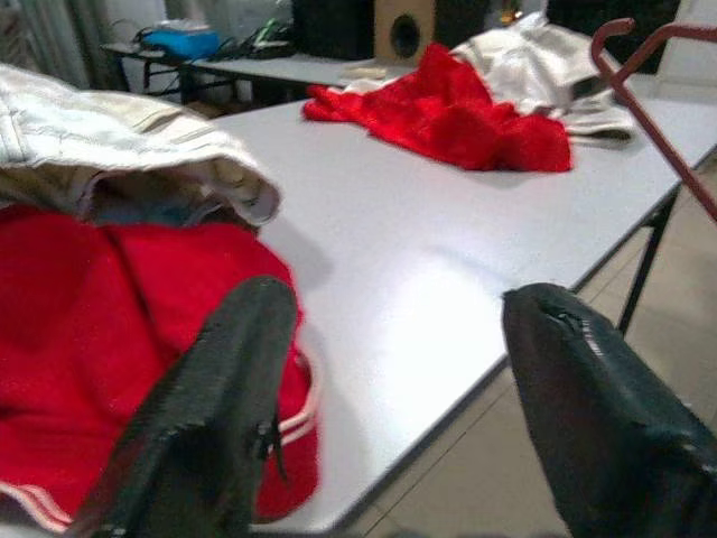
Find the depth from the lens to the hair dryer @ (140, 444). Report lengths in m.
Not visible.

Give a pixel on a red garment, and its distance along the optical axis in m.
(102, 313), 0.250 m

